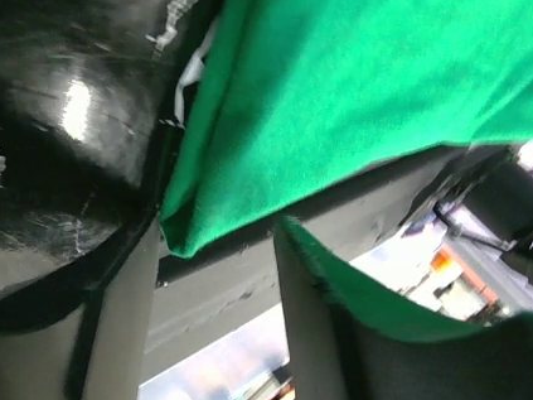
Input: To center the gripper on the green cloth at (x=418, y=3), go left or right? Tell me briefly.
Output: Looks like right.
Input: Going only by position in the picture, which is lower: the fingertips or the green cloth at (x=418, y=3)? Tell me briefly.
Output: The fingertips are lower in the picture.
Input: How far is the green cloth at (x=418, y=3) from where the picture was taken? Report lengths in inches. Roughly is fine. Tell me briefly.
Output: Estimated at 5 inches.
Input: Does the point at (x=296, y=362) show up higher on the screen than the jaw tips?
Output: No.
